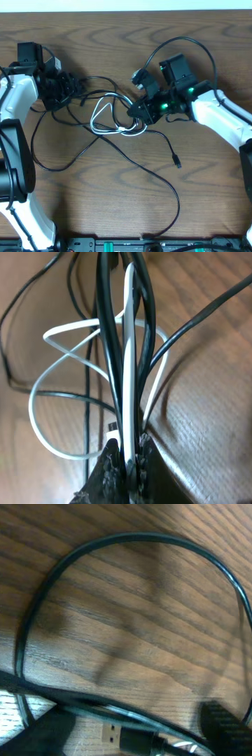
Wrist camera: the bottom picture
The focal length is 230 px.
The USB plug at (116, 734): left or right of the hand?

Left.

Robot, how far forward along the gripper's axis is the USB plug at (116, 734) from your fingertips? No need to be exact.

About 2 centimeters.

